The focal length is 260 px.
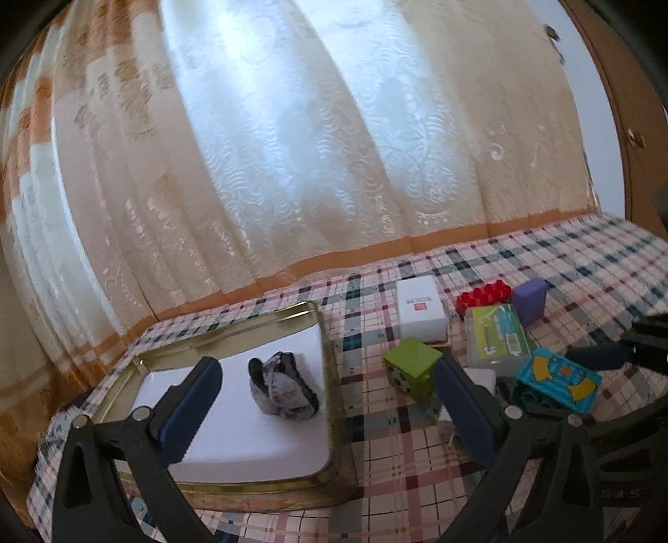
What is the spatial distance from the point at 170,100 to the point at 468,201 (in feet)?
1.79

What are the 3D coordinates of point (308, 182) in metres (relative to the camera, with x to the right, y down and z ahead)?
(-0.031, -0.170, 0.396)

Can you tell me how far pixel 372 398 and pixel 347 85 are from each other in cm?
40.7

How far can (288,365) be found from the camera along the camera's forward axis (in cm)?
21.6

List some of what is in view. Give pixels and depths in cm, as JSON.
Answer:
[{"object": "gold tin tray", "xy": [334, 422], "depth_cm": 13.5}]

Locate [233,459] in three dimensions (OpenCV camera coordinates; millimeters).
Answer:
(-76, 141, 164)

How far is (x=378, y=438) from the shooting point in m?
0.16

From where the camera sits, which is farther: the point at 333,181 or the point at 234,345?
the point at 333,181

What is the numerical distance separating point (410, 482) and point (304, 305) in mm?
203

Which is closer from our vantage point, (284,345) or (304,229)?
(284,345)

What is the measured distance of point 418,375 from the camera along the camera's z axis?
0.542 feet

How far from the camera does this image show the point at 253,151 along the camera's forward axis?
1.230 ft

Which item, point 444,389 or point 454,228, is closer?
point 444,389

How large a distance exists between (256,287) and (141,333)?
0.38 meters

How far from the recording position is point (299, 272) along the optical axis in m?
0.47

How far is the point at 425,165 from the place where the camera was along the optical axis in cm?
34.6

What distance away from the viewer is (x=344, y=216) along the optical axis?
406 mm

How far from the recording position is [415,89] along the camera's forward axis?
283 mm
